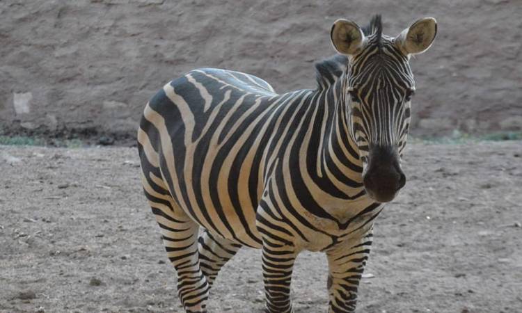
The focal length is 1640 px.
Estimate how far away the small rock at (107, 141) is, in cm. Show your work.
Opposite edges: (98, 140), (114, 140)
Real size ≈ 19.9 cm
Size in pixels = 114 - 98 = 16 px
Distance from the camera = focal length × real size / size in pixels = 1640 × 19.9 / 16 = 2039.7 cm
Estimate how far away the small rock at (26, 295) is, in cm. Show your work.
Opposite edges: (16, 296), (36, 294)
Real size ≈ 12.4 cm
Size in pixels = √((36 - 16)² + (296 - 294)²) = 20 px
Distance from the camera = focal length × real size / size in pixels = 1640 × 12.4 / 20 = 1016.8 cm
